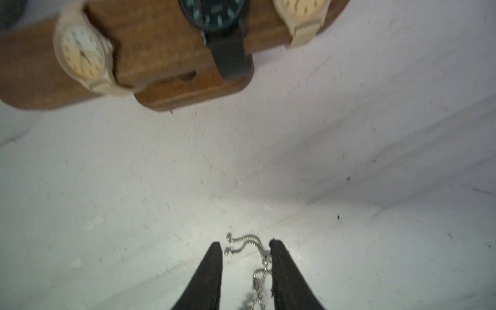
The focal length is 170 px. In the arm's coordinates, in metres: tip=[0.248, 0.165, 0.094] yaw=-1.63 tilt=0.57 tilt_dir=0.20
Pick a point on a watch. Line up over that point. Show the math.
Watch: pixel (83, 49)
Where the gripper would land: (259, 212)
Error right in the picture: about -0.099 m
Error up in the picture: about 0.108 m
Picture right, in the arm's axes = (cos(yaw), sin(yaw)) = (cos(-1.63), sin(-1.63)) = (-0.059, -0.998)
Picture up, in the arm's axes = (-sin(yaw), cos(yaw)) = (0.998, -0.059)
Move = error right * picture right + error up * picture up = -0.099 * (-0.059, -0.998) + 0.108 * (0.998, -0.059) = (0.114, 0.092) m
New position = tip + move = (0.248, 0.165) + (0.114, 0.092) = (0.362, 0.257) m
Length of the move = sqrt(0.114^2 + 0.092^2) = 0.146 m
Lined up before moving (within 0.02 m)? 0.146 >= 0.02, so no
